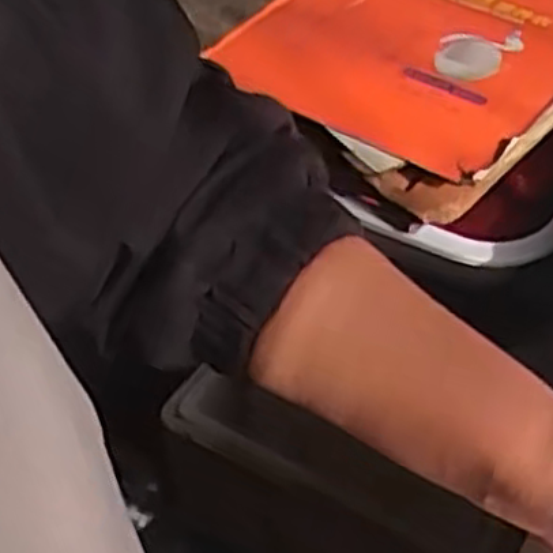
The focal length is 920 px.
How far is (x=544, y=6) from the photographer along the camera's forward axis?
2.284 ft

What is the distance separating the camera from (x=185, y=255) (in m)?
0.316

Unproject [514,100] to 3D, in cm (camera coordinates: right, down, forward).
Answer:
(15.6, -11.6, 59.1)

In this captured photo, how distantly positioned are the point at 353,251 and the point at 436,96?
1.047 ft

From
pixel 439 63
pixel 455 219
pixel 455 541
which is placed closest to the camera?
pixel 455 219

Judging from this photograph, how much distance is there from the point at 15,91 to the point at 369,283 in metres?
0.133

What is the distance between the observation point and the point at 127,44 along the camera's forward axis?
0.905 ft

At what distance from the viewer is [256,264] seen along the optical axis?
32.5 centimetres

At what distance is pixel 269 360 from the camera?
1.089 feet

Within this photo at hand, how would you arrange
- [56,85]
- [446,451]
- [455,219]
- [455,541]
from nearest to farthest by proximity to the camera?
[56,85], [446,451], [455,219], [455,541]

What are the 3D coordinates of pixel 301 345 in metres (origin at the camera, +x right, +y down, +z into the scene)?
(0.009, 0.024, 0.319)

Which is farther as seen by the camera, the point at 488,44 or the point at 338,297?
the point at 488,44

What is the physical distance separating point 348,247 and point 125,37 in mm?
104

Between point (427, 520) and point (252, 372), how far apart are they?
0.481 m

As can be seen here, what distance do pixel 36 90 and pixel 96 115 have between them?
0.016 m

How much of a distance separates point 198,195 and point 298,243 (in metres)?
0.038

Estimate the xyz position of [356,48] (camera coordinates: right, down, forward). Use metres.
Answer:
(0.059, -0.166, 0.672)

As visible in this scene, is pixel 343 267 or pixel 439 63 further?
pixel 439 63

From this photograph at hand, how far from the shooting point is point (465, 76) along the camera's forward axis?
62.9cm

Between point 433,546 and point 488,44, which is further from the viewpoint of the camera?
point 433,546

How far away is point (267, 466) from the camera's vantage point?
83.4 centimetres

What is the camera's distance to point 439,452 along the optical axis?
30.5cm

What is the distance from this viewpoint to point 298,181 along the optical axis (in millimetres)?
343
